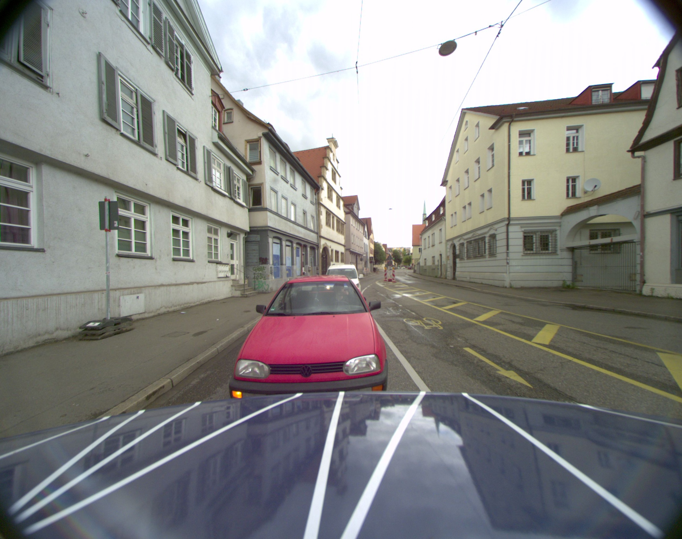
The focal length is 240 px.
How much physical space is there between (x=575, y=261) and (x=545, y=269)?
152 centimetres

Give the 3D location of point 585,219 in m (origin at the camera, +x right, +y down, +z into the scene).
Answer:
(13.70, -2.94, 13.50)

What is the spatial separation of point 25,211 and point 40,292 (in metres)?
1.54

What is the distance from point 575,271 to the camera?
14701mm

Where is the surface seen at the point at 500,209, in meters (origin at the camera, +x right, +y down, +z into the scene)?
(10.58, -4.21, 16.07)

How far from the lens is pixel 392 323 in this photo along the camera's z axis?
7023mm

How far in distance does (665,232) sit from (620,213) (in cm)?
218

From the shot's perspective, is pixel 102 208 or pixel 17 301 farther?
pixel 102 208

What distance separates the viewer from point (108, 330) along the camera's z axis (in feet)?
16.7

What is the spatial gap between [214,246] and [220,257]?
57 centimetres

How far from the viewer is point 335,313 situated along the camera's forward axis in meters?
3.66

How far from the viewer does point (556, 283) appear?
15125 millimetres

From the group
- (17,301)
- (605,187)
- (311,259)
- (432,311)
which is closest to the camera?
(17,301)

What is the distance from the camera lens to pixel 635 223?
1098 cm

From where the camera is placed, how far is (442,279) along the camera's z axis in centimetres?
2660

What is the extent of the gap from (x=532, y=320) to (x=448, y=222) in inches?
840

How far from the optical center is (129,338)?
5577 millimetres

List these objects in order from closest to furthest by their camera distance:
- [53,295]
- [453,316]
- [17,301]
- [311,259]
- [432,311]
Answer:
[17,301] < [53,295] < [453,316] < [432,311] < [311,259]

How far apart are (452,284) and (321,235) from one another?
1306 cm

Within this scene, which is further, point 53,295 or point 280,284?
point 280,284

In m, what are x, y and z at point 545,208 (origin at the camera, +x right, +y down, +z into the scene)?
(12.75, -4.02, 15.05)

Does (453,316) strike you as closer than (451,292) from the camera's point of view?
Yes

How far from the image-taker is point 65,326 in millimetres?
4898
